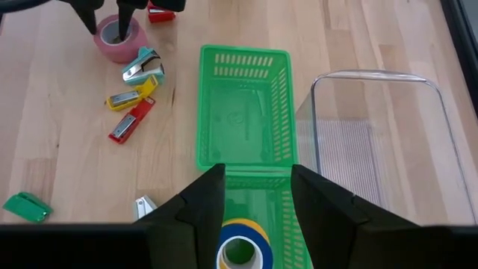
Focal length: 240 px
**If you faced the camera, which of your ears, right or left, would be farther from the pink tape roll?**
left

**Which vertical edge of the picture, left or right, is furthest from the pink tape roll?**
right

